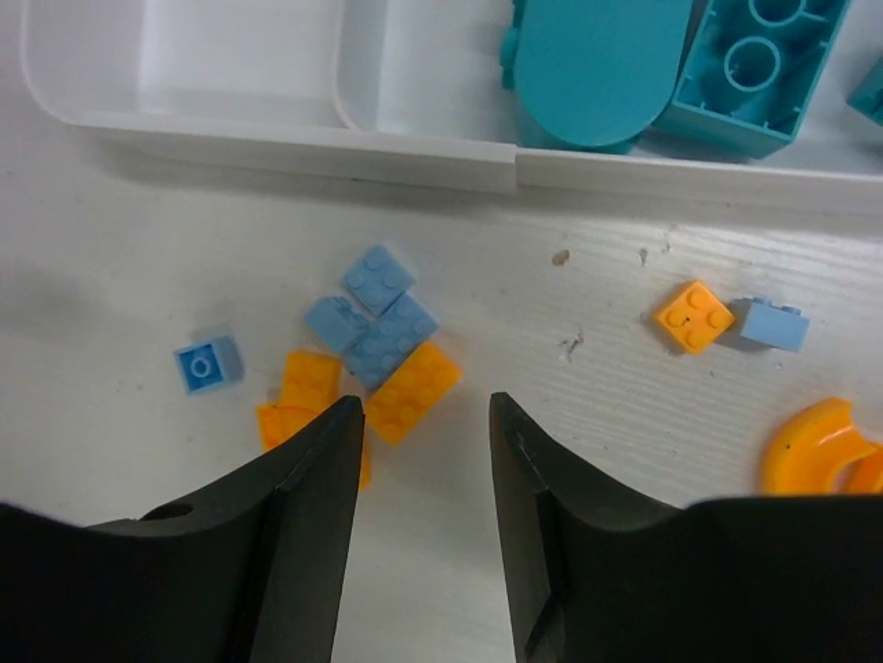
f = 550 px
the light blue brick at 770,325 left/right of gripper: right
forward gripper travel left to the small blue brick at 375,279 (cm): 4
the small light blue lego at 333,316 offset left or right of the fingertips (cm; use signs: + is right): -3
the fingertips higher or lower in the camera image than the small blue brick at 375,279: lower
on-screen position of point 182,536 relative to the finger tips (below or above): below
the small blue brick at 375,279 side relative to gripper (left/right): left
